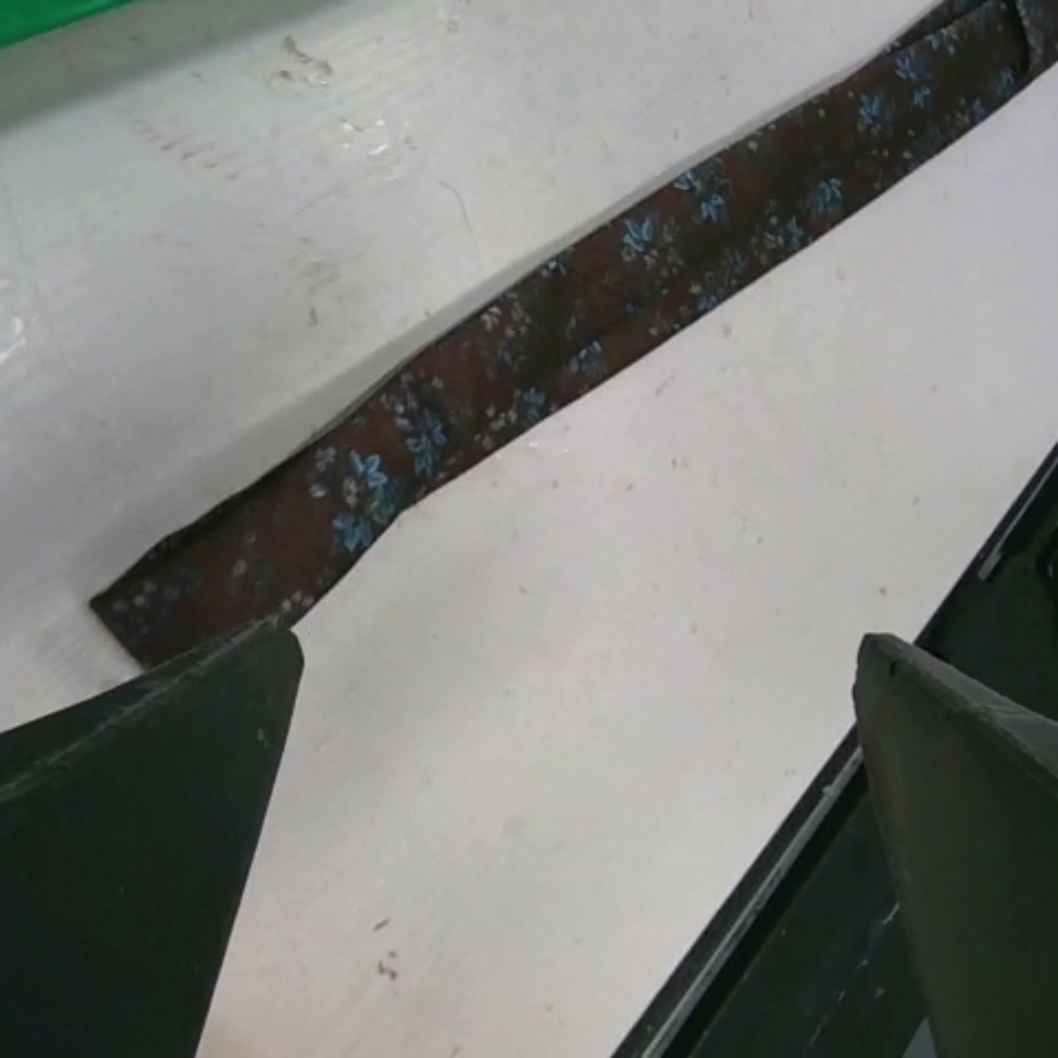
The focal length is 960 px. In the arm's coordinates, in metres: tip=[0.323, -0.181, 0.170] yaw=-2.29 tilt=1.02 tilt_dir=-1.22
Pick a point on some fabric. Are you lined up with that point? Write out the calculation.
Fabric: at (247, 567)
Going straight down, the gripper lands at: (280, 587)
Gap right in the image ≈ -0.008 m
Gap up in the image ≈ 0.006 m
Image right, in the arm's axes = (cos(yaw), sin(yaw)) = (cos(-2.29), sin(-2.29)) = (-0.659, -0.752)
Image up, in the arm's axes = (-sin(yaw), cos(yaw)) = (0.752, -0.659)
Move = gap right × image right + gap up × image up = -0.008 × (-0.659, -0.752) + 0.006 × (0.752, -0.659) = (0.010, 0.002) m
Target = tip + move = (0.323, -0.181) + (0.010, 0.002) = (0.333, -0.179) m
Length of the move = √(0.010² + 0.002²) = 0.010 m
Lined up (within 0.02 m)? 0.010 < 0.02, so yes
